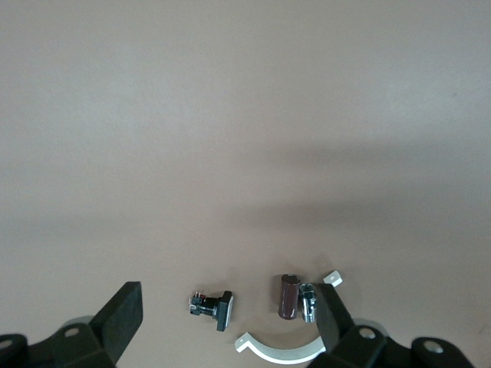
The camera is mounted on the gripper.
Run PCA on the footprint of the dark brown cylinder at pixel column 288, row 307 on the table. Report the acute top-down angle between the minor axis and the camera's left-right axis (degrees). roughly 7 degrees
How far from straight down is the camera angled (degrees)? roughly 11 degrees
